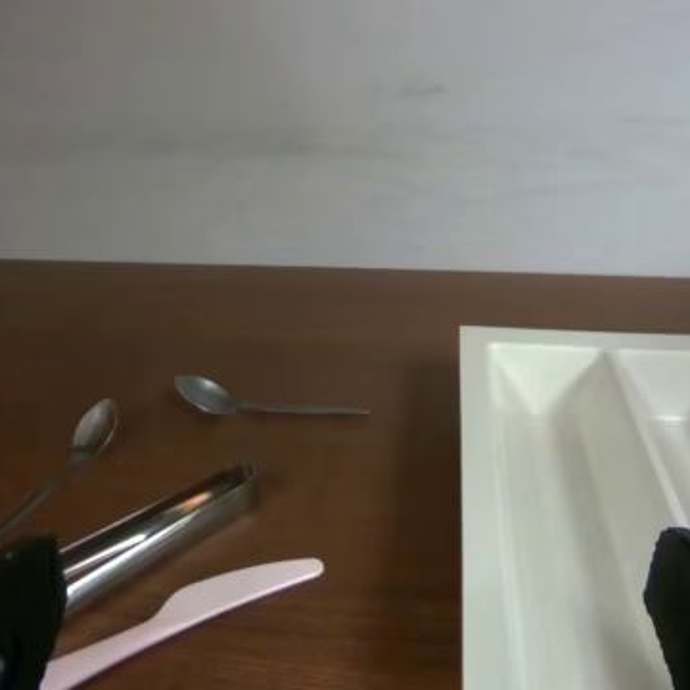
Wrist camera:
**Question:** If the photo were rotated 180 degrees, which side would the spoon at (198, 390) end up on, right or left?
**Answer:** right

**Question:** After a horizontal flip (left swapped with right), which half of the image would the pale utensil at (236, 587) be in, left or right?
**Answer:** right

